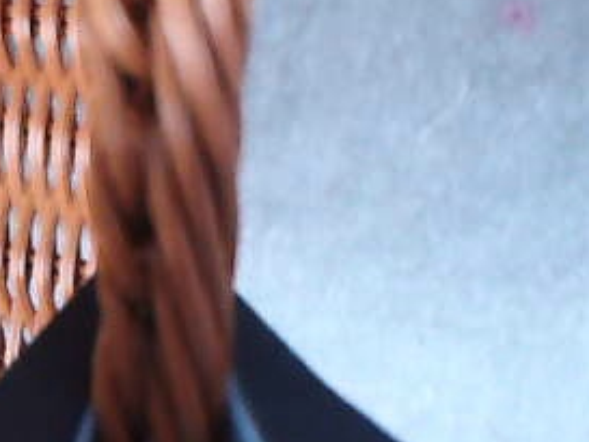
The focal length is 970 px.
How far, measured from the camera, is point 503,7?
297mm

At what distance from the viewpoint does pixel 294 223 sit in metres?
0.325

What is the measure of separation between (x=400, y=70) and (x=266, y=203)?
62 millimetres

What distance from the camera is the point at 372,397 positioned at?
33.8cm

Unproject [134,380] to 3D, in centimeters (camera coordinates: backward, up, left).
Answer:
(-9.6, -1.6, 1.6)

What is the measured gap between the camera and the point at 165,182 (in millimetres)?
88

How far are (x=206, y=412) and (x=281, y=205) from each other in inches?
9.13

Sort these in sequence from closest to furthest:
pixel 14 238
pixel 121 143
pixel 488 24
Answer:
pixel 121 143 < pixel 14 238 < pixel 488 24

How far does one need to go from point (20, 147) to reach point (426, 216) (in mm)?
174

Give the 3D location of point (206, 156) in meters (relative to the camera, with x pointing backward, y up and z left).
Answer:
(-0.088, 0.006, 0.008)

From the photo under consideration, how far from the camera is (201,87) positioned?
0.280 ft

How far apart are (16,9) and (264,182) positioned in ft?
0.543

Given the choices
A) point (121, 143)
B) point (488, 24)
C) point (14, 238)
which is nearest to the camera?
point (121, 143)

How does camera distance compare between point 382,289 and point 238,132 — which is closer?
point 238,132

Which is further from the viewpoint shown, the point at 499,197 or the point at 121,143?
the point at 499,197

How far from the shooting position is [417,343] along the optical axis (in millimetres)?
330

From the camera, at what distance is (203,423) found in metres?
0.093

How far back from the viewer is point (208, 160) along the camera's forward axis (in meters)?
0.088

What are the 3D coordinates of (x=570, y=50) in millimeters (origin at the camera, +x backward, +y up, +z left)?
(-298, 51, -81)

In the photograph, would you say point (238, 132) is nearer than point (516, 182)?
Yes

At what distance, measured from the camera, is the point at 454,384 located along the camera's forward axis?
332 millimetres

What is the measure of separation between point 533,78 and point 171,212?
0.232 metres

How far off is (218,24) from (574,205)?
24.4 centimetres
